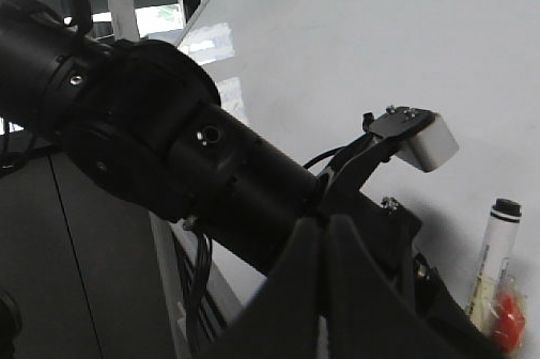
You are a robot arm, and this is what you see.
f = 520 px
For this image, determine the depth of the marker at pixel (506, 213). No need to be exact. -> Looks like 30 cm.
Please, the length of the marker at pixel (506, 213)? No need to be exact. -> Looks like 7 cm.
